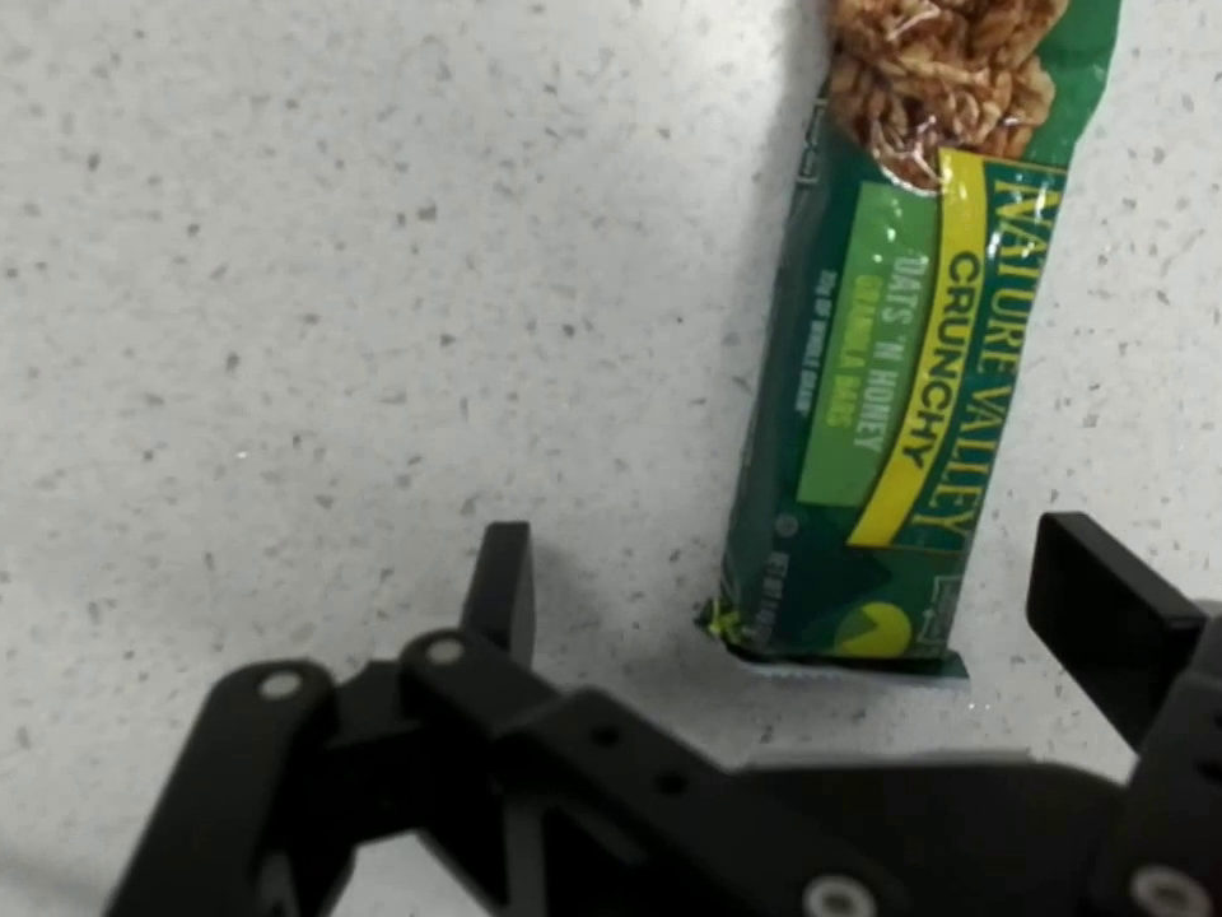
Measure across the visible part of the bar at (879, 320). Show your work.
Actual span ≈ 4.3 cm
Edges: (770, 297), (1022, 350)
Apparent span = √((1022 - 770)² + (350 - 297)²) = 258 px
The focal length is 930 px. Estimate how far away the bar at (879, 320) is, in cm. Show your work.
Depth = focal length · actual span / apparent span = 930 · 4.3 / 258 = 15.5 cm
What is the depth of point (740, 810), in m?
0.079
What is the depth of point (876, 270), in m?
0.147
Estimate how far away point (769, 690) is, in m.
0.191
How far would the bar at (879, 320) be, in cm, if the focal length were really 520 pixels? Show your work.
Depth = focal length · actual span / apparent span = 520 · 4.3 / 258 = 8.7 cm
